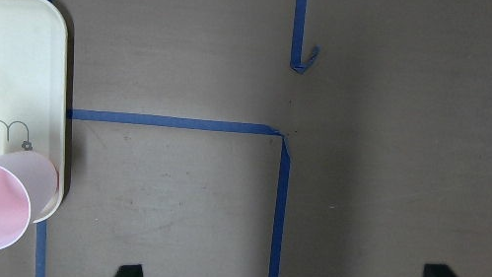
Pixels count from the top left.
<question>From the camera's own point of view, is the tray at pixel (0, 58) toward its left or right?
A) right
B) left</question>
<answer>B</answer>
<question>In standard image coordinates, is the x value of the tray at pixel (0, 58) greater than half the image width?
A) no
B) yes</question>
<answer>A</answer>
